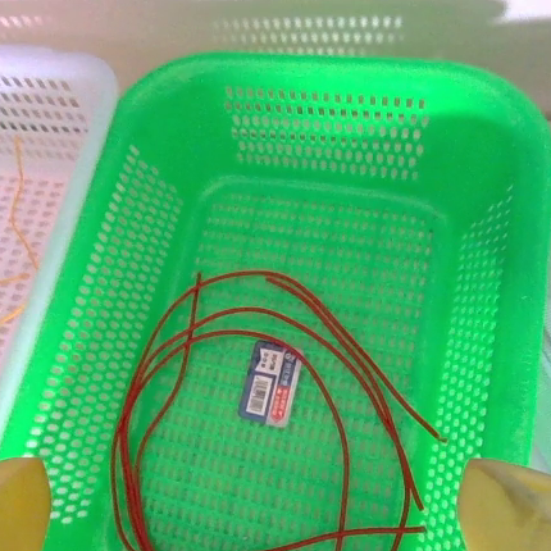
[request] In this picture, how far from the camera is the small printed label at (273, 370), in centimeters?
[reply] 34.5cm.
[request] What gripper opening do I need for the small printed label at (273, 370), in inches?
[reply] 1.3in.
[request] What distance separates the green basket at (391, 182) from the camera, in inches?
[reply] 14.2in.
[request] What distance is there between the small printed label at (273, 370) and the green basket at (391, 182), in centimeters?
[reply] 15.9cm.
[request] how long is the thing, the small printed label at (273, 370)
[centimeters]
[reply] 5.3cm.
